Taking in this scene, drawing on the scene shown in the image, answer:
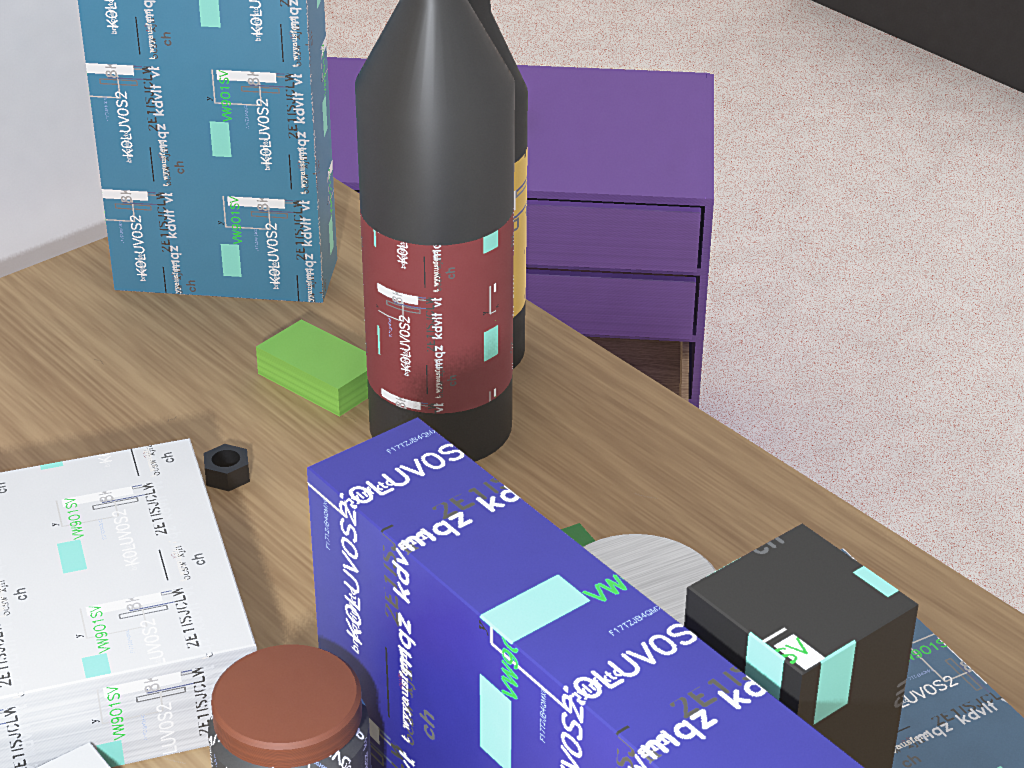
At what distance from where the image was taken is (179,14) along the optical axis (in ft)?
4.07

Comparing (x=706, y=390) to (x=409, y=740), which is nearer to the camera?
(x=409, y=740)

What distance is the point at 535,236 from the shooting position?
2.34m

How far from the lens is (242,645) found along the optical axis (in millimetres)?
990

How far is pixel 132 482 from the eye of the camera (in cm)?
109.5

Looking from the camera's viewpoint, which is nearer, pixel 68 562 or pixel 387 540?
pixel 387 540

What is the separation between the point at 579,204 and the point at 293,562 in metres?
1.24

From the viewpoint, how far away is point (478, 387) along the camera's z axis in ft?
3.88

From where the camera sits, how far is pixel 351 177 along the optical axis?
2.34m

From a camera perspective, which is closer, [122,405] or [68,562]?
[68,562]

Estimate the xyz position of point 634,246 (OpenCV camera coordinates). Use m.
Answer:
(0.142, -0.159, 2.336)

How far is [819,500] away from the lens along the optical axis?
1185 mm

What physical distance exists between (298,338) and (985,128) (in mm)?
2411

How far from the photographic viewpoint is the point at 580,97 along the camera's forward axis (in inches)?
98.73

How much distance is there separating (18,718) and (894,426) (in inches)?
76.59

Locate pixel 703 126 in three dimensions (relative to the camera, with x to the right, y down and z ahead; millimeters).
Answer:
(232, -312, 2448)

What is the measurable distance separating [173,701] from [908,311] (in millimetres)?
2152

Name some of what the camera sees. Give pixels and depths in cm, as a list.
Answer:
- block (315, 367): 125.7 cm
